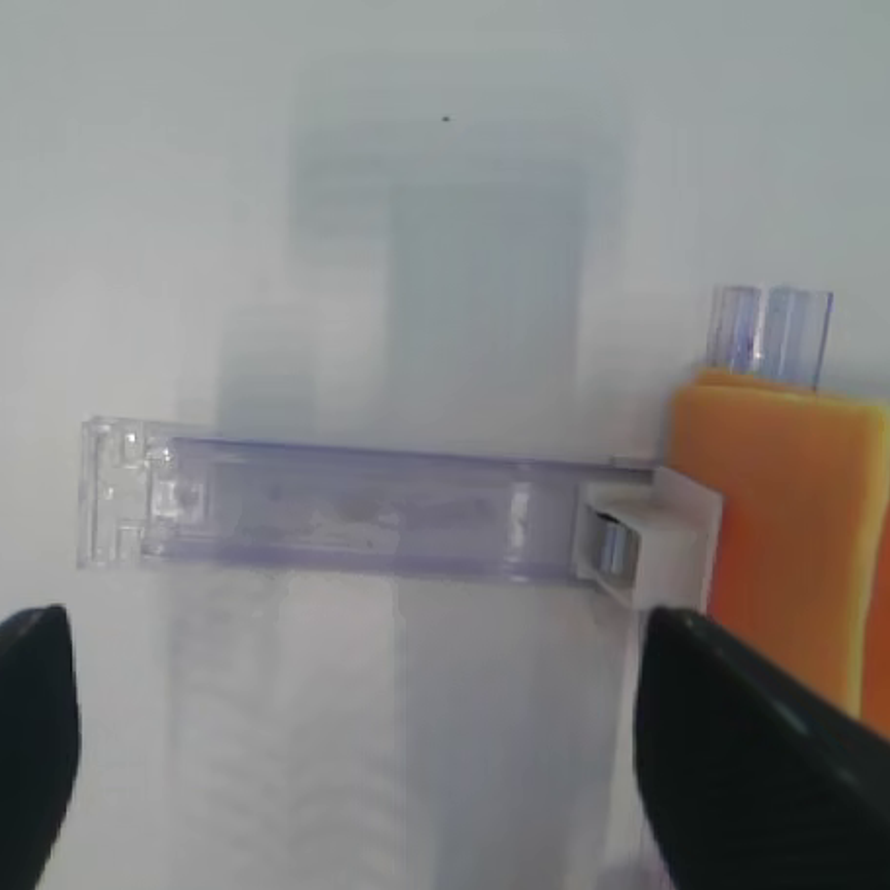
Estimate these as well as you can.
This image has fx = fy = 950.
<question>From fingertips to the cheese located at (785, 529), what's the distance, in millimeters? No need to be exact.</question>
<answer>About 110 millimetres.</answer>
